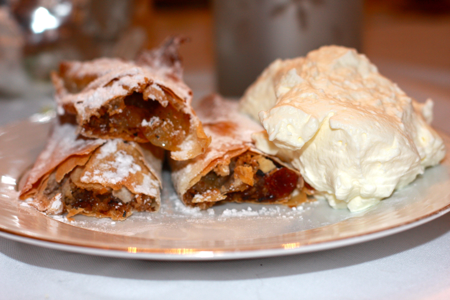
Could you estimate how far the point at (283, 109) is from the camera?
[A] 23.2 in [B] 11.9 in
B
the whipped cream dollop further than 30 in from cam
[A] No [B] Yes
A
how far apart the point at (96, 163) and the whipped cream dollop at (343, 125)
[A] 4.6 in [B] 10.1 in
A
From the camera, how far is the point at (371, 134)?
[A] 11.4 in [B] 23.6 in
A
